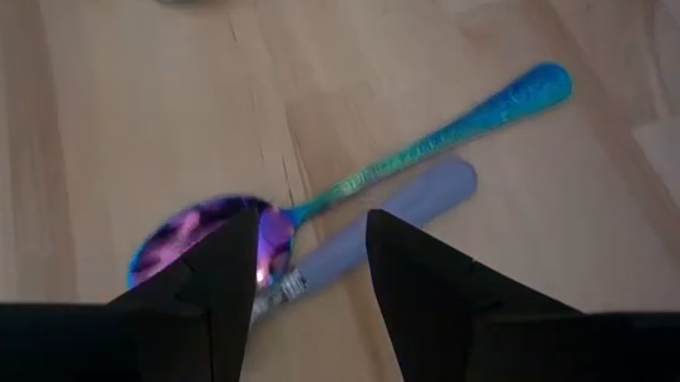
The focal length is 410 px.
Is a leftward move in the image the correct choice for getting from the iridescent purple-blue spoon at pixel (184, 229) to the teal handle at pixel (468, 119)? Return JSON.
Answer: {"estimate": "no"}
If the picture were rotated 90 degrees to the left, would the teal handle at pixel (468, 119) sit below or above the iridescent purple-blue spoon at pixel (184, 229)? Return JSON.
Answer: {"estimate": "above"}
